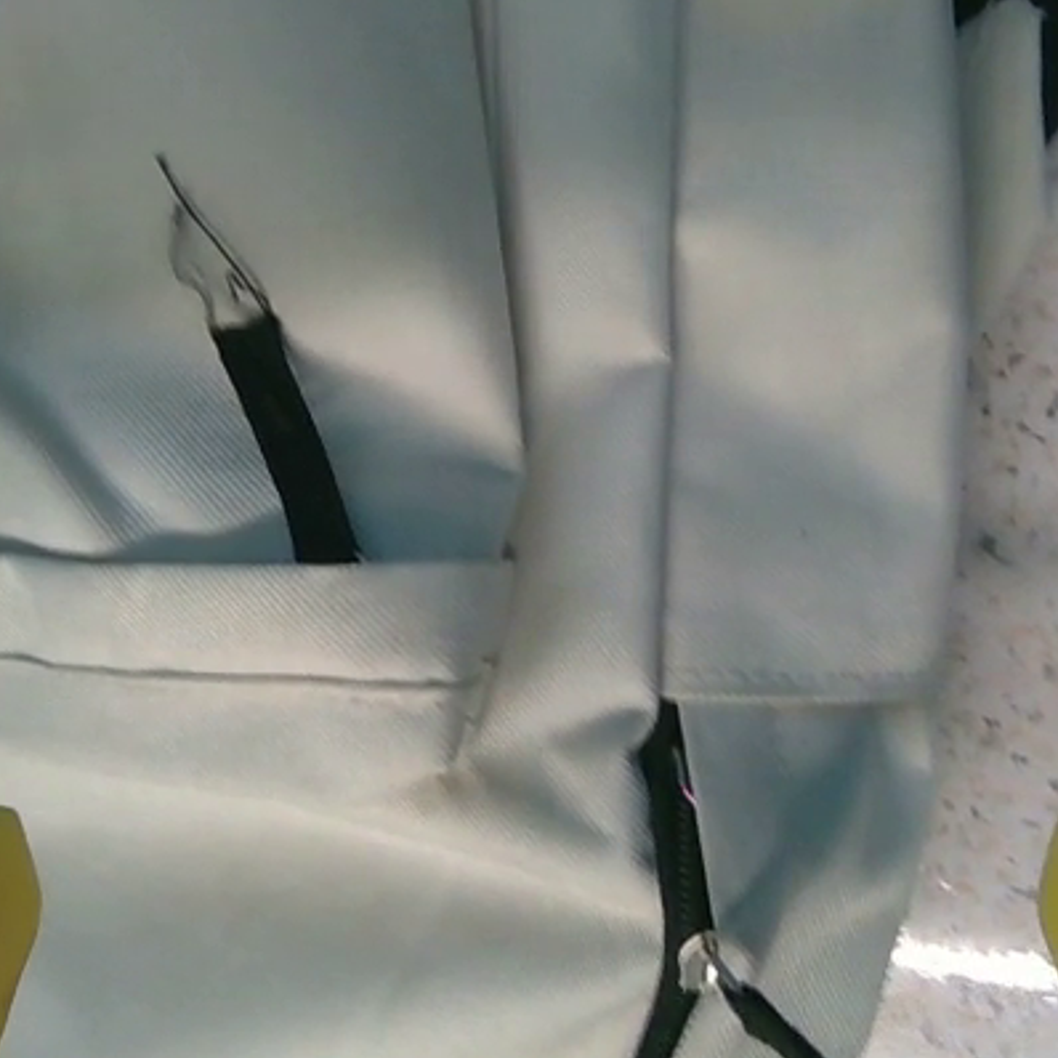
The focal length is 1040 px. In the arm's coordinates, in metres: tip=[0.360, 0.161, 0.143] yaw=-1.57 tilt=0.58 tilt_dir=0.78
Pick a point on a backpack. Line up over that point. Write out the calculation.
Backpack: pixel (67, 833)
Spot straight below the gripper: (746, 658)
Offset right in the image ≈ -0.142 m
Offset up in the image ≈ -0.050 m
Image right, in the arm's axes = (cos(yaw), sin(yaw)) = (cos(-1.57), sin(-1.57)) = (0.001, -1.000)
Image up, in the arm's axes = (-sin(yaw), cos(yaw)) = (1.000, 0.001)
Move = offset right × image right + offset up × image up = -0.142 × (0.001, -1.000) + (-0.050) × (1.000, 0.001) = (-0.050, 0.142) m
Target = tip + move = (0.360, 0.161) + (-0.050, 0.142) = (0.310, 0.303) m
Length of the move = √((-0.050)² + 0.142²) = 0.151 m
Lined up already (within 0.02 m)? 0.151 ≥ 0.02, so no
